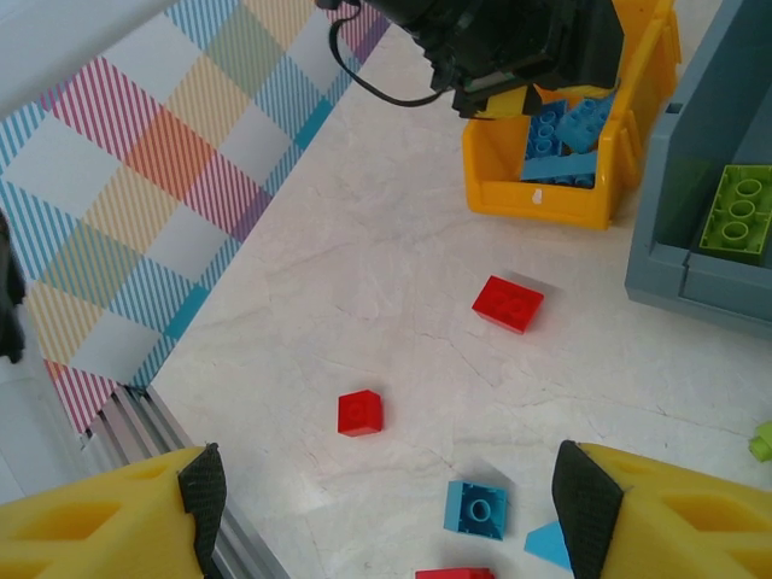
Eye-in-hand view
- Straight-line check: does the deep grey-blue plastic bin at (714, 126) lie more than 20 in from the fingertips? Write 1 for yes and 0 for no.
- 0
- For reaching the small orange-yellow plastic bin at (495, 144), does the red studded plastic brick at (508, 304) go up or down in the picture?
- up
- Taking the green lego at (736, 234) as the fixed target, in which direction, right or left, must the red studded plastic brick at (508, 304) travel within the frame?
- right
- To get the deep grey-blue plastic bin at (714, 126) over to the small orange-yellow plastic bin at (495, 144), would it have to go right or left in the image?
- left
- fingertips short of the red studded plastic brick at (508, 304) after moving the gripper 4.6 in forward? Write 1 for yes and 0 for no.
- 1
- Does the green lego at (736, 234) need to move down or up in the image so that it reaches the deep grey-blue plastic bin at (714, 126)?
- up
